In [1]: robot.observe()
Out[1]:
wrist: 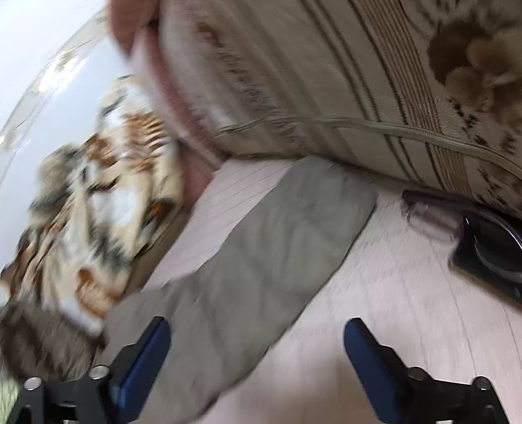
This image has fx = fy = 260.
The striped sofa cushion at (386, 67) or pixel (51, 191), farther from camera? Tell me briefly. Pixel (51, 191), by depth.
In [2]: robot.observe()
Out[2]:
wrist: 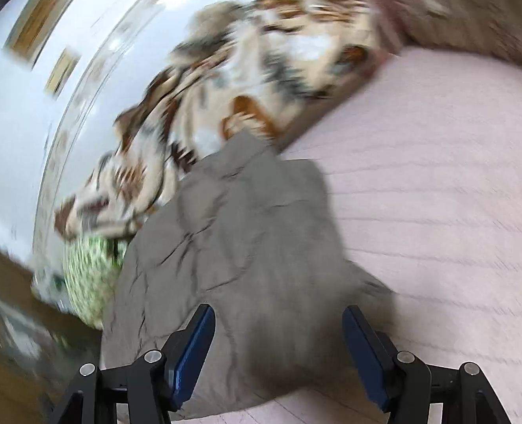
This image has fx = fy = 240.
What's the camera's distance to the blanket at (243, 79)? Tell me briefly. Approximately 40.4 centimetres.
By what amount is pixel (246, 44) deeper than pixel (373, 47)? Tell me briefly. 7.5 centimetres, approximately.
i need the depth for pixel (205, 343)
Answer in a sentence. The depth is 9.0 centimetres.
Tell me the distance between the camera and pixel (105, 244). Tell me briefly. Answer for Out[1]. Maybe 41.4 centimetres.
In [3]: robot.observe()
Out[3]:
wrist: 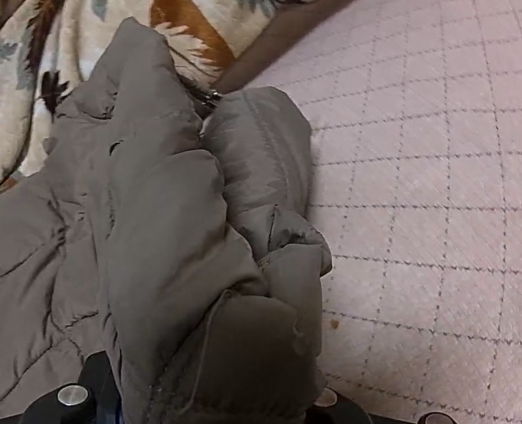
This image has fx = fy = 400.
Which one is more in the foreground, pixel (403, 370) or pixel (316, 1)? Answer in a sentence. Pixel (403, 370) is closest.
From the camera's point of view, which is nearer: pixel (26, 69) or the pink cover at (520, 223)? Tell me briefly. The pink cover at (520, 223).
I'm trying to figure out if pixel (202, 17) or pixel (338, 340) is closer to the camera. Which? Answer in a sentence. Pixel (338, 340) is closest.
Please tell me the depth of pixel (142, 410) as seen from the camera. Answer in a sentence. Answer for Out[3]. The depth is 6.5 centimetres.
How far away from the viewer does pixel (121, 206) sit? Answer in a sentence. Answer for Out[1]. Its depth is about 44.6 centimetres.
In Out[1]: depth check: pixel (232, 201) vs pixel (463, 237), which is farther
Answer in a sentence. Pixel (232, 201) lies farther out.
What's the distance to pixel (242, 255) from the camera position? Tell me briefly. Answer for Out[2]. Maybe 21.0 centimetres.
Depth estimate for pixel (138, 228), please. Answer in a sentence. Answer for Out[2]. It's about 52.4 centimetres away.
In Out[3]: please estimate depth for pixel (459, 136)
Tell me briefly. Maybe 22.4 centimetres.
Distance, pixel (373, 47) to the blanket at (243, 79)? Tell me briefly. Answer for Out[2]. Close to 24.2 centimetres.
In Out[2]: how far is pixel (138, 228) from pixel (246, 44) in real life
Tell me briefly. ~46.4 centimetres
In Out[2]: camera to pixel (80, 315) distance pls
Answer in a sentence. I'd estimate 67.9 centimetres.
